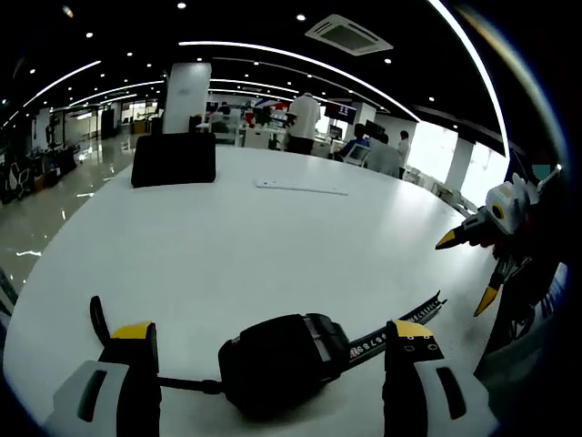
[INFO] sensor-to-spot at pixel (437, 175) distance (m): 4.1
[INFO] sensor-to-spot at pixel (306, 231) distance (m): 0.3
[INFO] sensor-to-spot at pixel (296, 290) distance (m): 0.2
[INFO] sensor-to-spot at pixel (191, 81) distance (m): 3.6
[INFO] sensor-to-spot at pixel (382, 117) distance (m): 5.6
